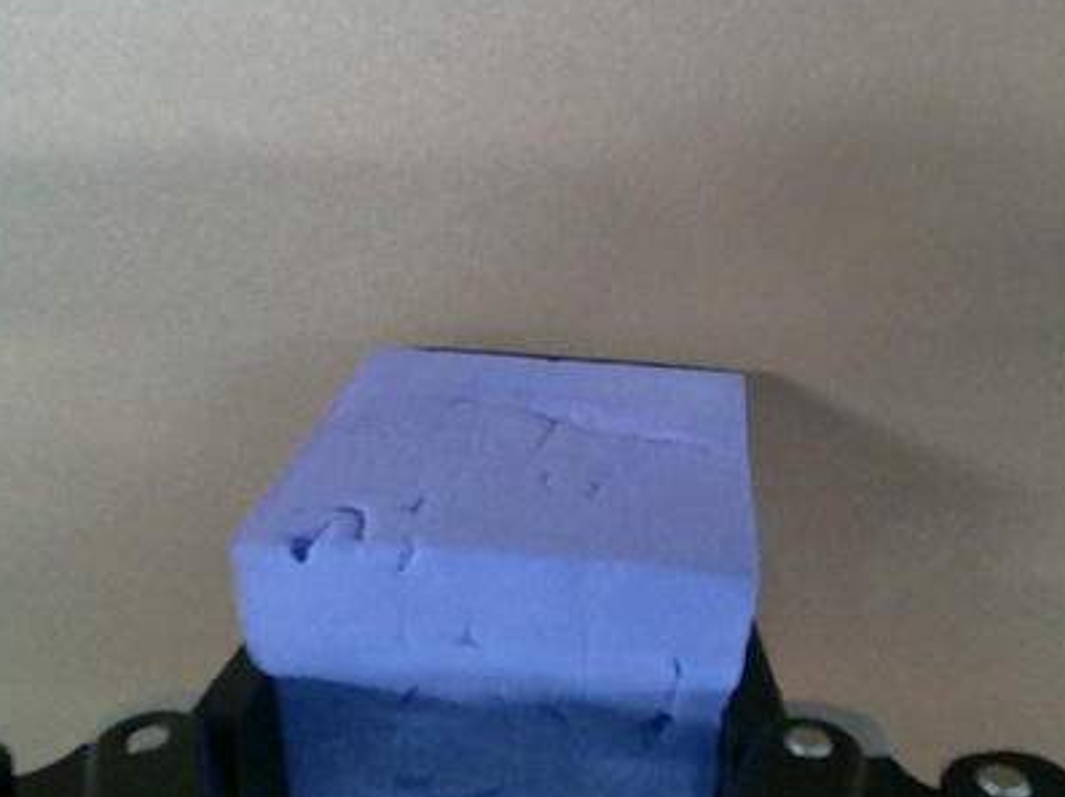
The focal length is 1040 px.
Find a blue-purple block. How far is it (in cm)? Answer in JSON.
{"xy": [500, 564], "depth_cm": 11.9}
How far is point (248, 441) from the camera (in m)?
0.189
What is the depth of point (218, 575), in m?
0.196
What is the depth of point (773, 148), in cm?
16.7
